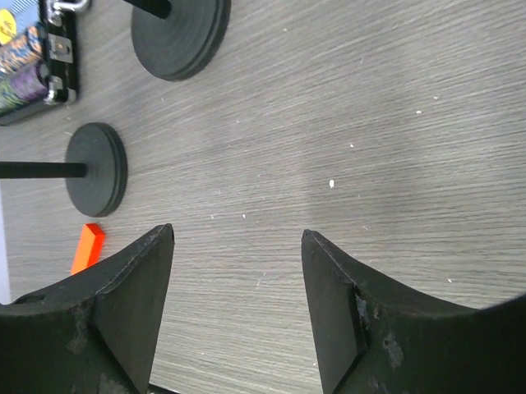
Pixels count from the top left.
Is the short stand at [177, 26] leftward or rightward of the gripper? Answer in JSON. Answer: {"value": "left"}
How much more forward travel do the fingers need to be level with the short stand at [177, 26]? (in metres) Answer in JSON. Answer: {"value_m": 0.225}
